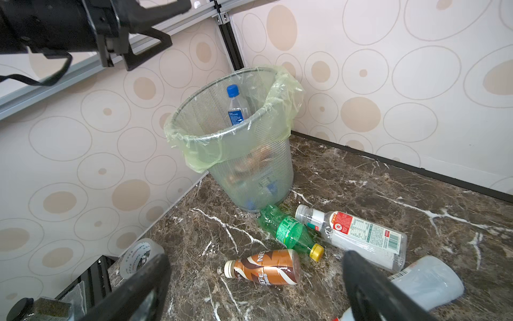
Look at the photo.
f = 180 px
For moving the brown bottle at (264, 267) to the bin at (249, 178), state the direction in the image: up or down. up
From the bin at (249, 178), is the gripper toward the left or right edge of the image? right
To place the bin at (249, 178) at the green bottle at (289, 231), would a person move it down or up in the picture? down
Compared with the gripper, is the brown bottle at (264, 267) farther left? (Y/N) N
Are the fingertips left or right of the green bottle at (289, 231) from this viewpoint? left
